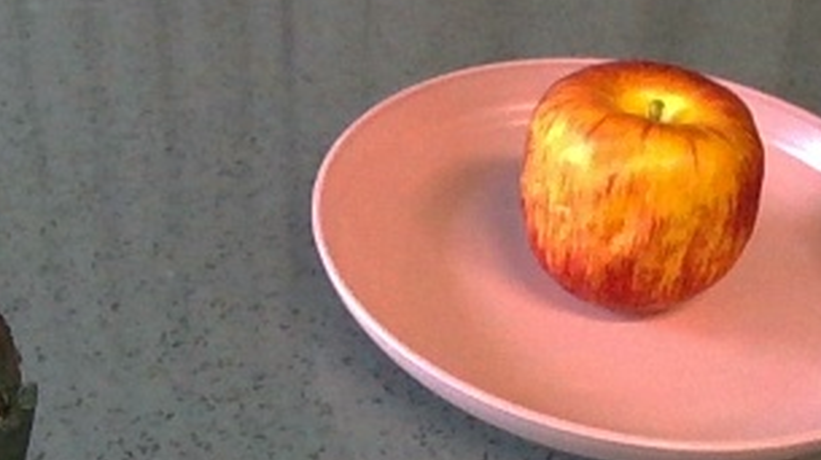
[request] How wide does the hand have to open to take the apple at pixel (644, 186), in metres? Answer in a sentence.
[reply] The estimated width of the apple at pixel (644, 186) is 0.066 m.
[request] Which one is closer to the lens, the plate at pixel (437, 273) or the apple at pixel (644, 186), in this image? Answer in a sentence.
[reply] Of the plate at pixel (437, 273) and the apple at pixel (644, 186), the lower depth value goes to the apple.
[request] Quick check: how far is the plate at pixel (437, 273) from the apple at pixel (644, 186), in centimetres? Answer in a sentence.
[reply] distance from the plate at pixel (437, 273) to the apple at pixel (644, 186) is roughly 7.8 cm
